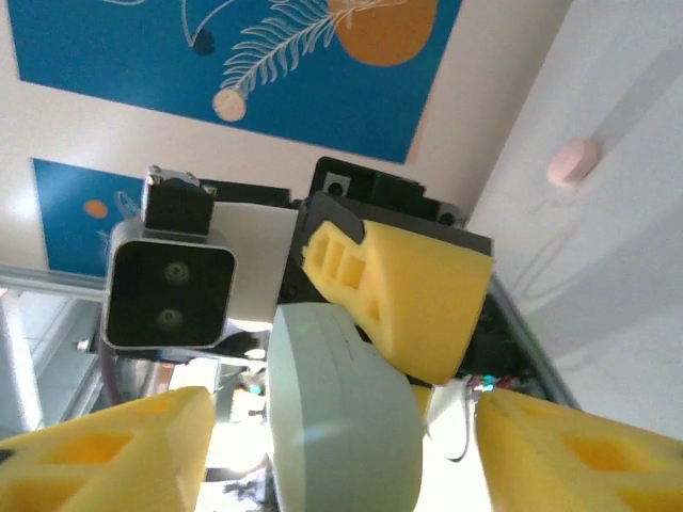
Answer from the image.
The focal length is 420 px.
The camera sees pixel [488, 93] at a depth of 67.5 cm.
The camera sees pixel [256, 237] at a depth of 17.1 cm.
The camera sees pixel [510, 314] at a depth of 57.6 cm.
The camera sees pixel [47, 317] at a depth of 441.6 cm.
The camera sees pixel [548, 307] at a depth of 50.9 cm.
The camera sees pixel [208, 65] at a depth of 62.9 cm.
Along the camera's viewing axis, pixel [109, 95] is 64.4 cm out.
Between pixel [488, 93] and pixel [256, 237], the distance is 62.8 cm.
